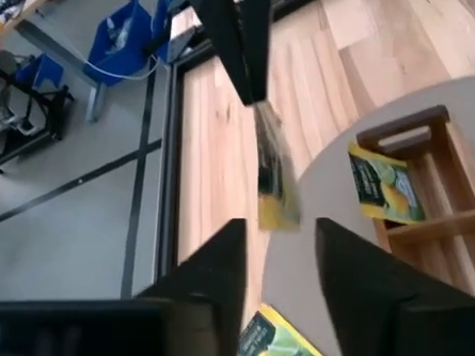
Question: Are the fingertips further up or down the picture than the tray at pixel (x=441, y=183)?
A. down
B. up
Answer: A

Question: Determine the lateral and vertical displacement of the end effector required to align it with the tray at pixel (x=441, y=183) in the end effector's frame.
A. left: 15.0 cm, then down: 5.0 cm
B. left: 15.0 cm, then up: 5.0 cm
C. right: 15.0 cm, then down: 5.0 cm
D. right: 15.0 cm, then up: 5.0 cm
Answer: C

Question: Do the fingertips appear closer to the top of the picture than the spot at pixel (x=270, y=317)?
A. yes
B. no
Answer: A

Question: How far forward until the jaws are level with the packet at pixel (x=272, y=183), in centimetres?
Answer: 1.3 cm

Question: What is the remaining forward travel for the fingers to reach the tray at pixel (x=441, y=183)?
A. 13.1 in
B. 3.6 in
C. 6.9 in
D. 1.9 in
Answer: C

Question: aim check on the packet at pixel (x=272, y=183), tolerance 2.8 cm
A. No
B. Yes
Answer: B

